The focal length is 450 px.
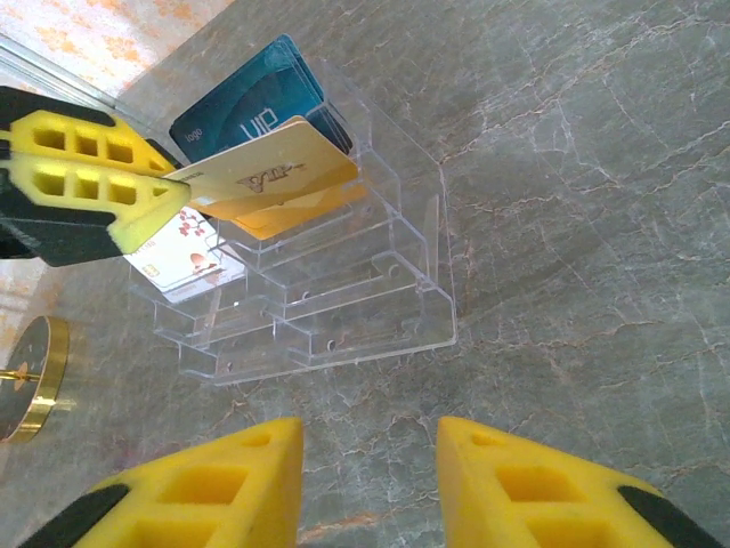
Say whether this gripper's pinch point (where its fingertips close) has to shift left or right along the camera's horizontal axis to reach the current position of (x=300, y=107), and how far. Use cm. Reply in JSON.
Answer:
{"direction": "left", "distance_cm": 3.1}

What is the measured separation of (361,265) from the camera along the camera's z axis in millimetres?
269

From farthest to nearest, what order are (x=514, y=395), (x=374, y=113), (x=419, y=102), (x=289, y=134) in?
1. (x=374, y=113)
2. (x=419, y=102)
3. (x=514, y=395)
4. (x=289, y=134)

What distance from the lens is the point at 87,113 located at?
0.176 m

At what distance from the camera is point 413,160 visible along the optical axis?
0.272m

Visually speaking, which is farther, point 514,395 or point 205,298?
point 205,298

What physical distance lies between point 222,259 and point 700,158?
0.236m

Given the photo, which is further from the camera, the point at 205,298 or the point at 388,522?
the point at 205,298

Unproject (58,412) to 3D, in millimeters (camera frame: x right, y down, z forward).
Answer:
(-346, 159, 492)

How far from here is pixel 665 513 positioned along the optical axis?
58 millimetres

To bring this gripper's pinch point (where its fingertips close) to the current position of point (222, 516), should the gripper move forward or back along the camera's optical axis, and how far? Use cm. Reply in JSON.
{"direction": "back", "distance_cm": 3.6}

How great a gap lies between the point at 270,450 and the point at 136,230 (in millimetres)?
142

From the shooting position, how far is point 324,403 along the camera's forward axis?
0.258 metres

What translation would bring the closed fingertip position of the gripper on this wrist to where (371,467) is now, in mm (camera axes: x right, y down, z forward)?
(0, 65, 133)

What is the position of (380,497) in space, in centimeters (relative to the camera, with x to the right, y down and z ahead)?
(0.5, 11.2, 21.8)

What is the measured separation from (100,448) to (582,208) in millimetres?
446

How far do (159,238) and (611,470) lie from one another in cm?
25.7

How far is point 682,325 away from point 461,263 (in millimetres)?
98

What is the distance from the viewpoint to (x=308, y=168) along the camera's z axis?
7.73 inches

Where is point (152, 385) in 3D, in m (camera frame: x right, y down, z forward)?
(-0.189, 0.100, 0.385)

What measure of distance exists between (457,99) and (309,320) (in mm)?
162

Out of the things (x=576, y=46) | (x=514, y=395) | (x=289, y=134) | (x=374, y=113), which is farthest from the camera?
(x=374, y=113)

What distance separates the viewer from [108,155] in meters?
0.181

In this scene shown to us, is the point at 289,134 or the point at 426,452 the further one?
the point at 426,452

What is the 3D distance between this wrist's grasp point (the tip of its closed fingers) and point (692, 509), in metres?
0.125

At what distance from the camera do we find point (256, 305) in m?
0.277

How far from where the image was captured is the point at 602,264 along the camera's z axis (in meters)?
0.187
